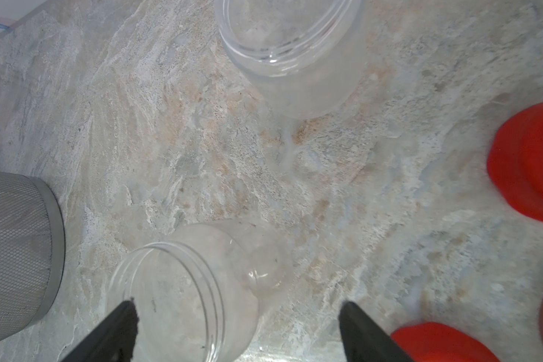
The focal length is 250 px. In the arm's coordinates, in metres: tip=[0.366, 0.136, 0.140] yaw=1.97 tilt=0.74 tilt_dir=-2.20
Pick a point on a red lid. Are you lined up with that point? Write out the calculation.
Red lid: pixel (450, 355)
Spot straight below the gripper: (307, 260)
Error right in the image ≈ 0.085 m
Error up in the image ≈ -0.038 m
Image right, in the arm's axes = (cos(yaw), sin(yaw)) = (cos(1.97), sin(1.97)) = (-0.389, 0.921)
Image up, in the arm's axes = (-sin(yaw), cos(yaw)) = (-0.921, -0.389)
Move = error right × image right + error up × image up = 0.085 × (-0.389, 0.921) + (-0.038) × (-0.921, -0.389) = (0.002, 0.093) m
Target = tip + move = (0.366, 0.136) + (0.002, 0.093) = (0.368, 0.229) m
Length of the move = √(0.002² + 0.093²) = 0.093 m
Lined up (within 0.02 m)? 0.093 ≥ 0.02, so no
